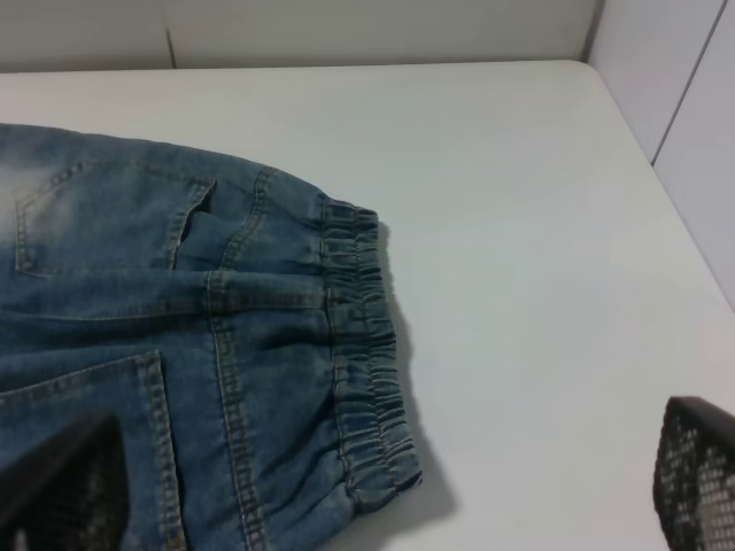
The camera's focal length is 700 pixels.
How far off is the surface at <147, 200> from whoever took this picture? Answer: about 51.2 centimetres
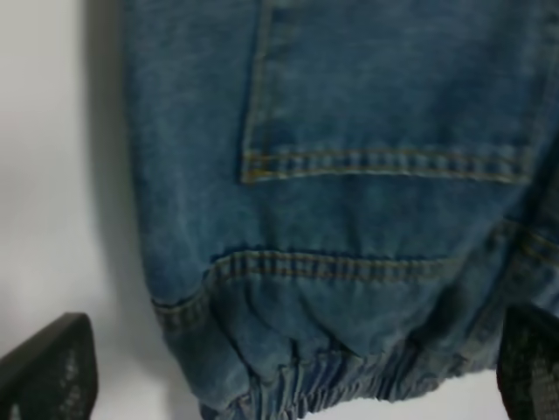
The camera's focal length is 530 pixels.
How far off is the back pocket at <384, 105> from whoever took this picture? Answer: about 18.9 centimetres
